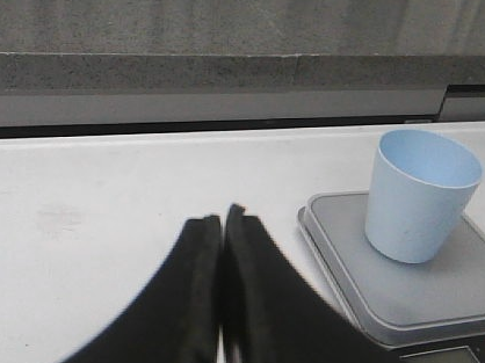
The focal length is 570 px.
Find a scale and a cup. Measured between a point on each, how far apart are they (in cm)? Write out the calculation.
Scale: pixel (456, 313), depth: about 40.2 cm
Cup: pixel (412, 230), depth: about 41.4 cm
Gap in the image plane: about 6.2 cm
Depth gap = 41.4 - 40.2 = 1.2 cm
Straight-line distance = sqrt(gap in the image plane^2 + depth gap^2) = sqrt(6.2^2 + 1.2^2) = 6.3 cm
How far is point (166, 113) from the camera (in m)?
0.627
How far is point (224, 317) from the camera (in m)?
0.108
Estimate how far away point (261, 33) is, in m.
0.663
